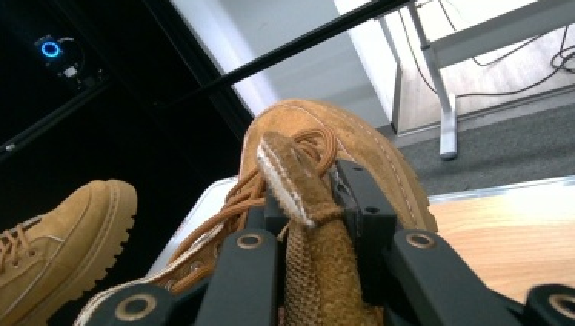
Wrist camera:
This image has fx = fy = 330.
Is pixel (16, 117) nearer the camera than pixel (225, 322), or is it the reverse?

Pixel (225, 322)

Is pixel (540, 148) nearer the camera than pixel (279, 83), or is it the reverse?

Pixel (540, 148)

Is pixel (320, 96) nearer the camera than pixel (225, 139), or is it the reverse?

Pixel (225, 139)

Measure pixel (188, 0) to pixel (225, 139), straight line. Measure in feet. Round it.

2 ft

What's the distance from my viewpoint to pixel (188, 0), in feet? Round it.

5 ft

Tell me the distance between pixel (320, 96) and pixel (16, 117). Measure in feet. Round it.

4 ft

